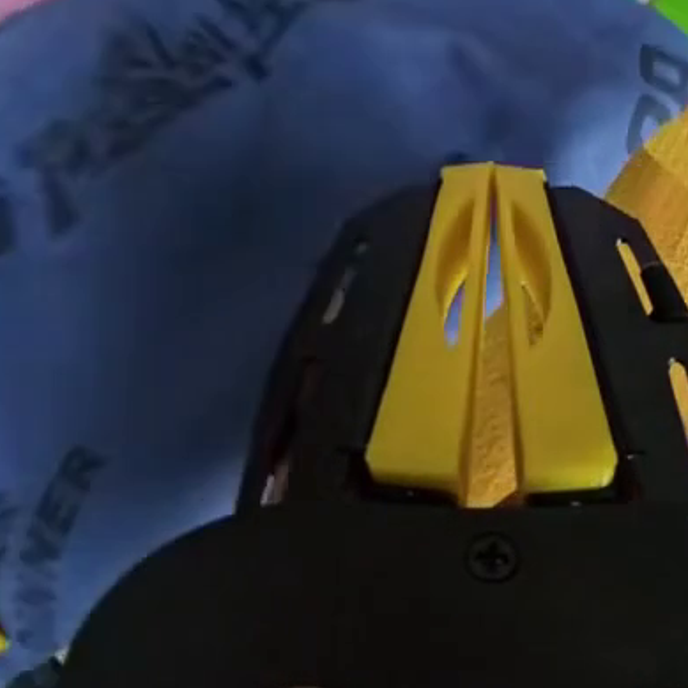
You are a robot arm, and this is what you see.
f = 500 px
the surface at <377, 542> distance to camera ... 5.8 cm
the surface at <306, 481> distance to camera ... 7.1 cm
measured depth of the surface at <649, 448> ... 6.0 cm
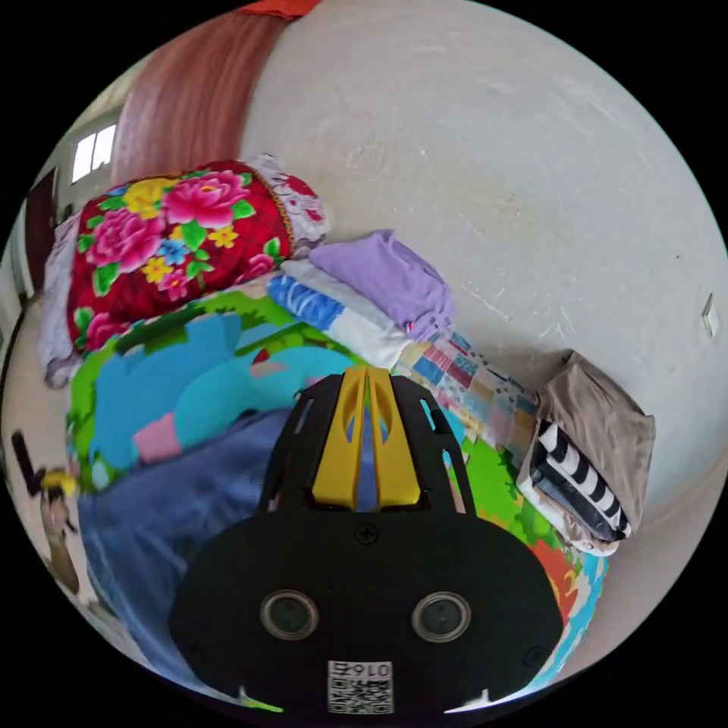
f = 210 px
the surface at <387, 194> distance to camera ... 54.2 cm
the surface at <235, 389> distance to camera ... 33.6 cm
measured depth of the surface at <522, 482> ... 34.1 cm
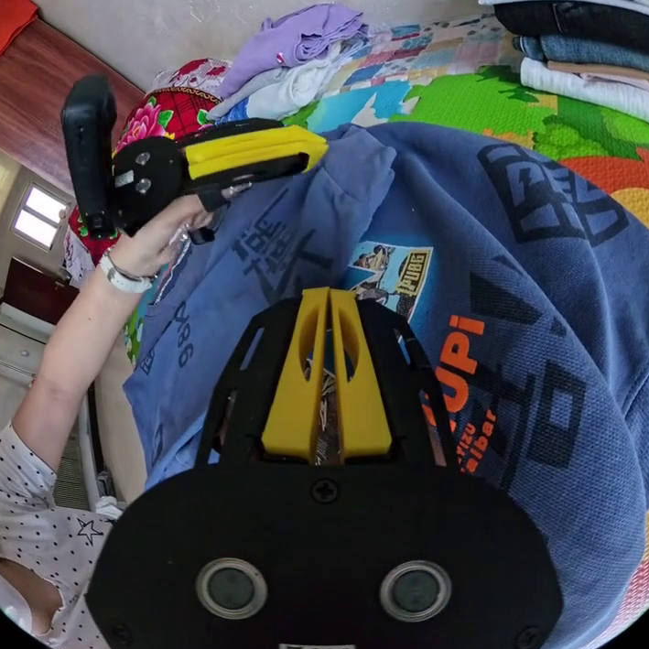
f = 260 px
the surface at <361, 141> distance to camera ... 20.9 cm
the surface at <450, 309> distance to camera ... 14.2 cm
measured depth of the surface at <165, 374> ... 33.6 cm
